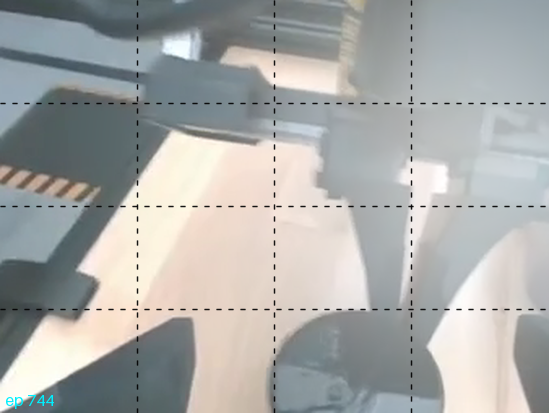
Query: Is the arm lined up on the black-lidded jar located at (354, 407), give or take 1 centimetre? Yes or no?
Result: no
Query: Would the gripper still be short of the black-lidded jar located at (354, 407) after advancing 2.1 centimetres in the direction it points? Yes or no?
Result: no
